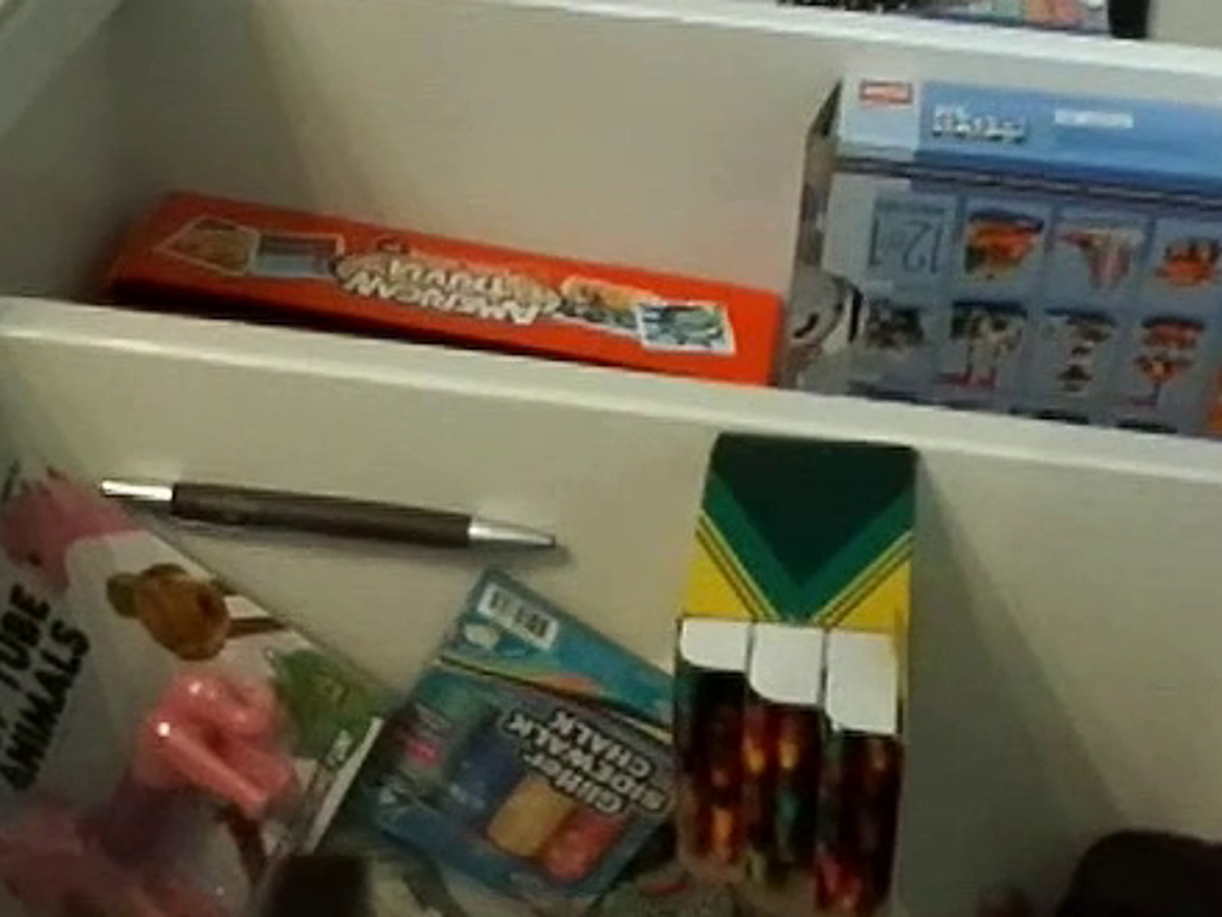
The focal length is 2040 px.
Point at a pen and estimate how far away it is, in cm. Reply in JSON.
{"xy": [245, 509], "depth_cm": 60.5}
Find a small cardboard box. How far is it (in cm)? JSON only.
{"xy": [1073, 251], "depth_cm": 75.3}
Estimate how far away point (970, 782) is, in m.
0.63
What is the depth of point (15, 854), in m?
0.67
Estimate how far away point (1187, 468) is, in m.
0.56
